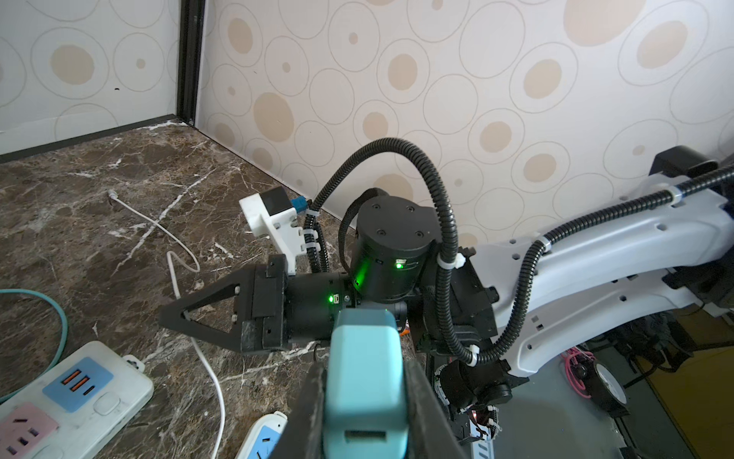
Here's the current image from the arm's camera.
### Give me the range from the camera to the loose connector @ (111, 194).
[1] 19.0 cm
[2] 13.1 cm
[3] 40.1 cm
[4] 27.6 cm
[3] 40.1 cm

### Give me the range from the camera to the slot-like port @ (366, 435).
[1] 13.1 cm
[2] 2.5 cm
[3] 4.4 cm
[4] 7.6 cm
[4] 7.6 cm

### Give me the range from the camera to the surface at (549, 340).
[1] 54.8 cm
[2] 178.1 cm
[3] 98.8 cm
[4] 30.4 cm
[4] 30.4 cm

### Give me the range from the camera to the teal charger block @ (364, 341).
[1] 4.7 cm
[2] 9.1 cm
[2] 9.1 cm

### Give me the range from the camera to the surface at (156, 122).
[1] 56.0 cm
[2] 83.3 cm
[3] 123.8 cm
[1] 56.0 cm

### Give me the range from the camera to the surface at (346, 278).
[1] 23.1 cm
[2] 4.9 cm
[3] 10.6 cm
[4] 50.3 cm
[1] 23.1 cm

